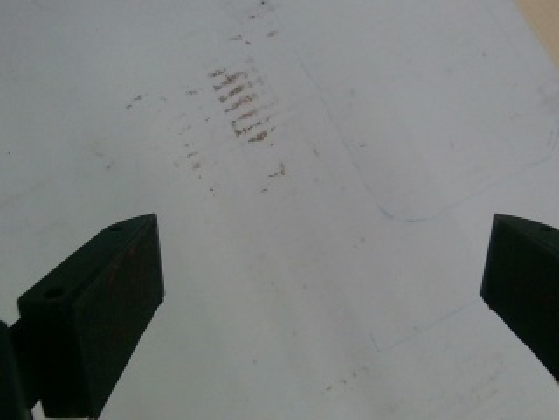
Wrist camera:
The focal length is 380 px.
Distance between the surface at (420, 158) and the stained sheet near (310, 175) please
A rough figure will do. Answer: 9 centimetres
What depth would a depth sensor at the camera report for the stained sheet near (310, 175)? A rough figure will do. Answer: 30 centimetres
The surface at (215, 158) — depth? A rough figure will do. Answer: 31 centimetres
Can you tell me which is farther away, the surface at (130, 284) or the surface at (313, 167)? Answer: the surface at (313, 167)
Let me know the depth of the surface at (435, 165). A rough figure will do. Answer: 31 centimetres
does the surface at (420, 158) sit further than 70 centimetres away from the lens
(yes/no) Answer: no
